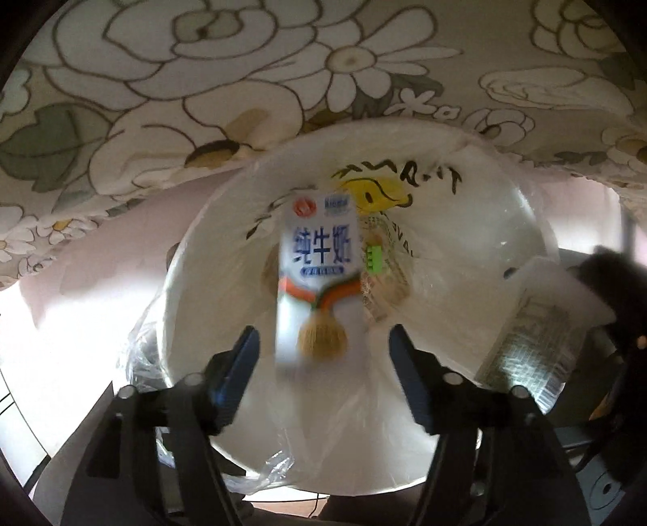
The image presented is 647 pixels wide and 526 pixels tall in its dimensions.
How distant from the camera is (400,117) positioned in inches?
3.85

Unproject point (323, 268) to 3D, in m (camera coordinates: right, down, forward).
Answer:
(-0.001, 0.000, 0.126)

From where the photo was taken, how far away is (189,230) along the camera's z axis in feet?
0.31

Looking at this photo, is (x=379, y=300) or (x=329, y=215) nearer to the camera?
(x=329, y=215)

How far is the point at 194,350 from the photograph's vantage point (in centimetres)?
12.4

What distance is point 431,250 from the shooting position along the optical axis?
0.803 feet

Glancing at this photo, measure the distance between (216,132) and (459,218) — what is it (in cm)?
16.8

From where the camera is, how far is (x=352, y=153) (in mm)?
125

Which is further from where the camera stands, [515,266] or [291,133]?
[515,266]

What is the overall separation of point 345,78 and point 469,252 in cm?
17.1

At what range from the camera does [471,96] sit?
7.4 centimetres

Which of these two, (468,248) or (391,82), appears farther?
(468,248)

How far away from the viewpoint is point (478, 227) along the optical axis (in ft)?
0.50

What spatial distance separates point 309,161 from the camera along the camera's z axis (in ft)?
0.38

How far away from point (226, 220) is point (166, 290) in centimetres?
4.5

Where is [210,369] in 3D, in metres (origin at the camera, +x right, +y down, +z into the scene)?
(-0.044, 0.038, 0.081)
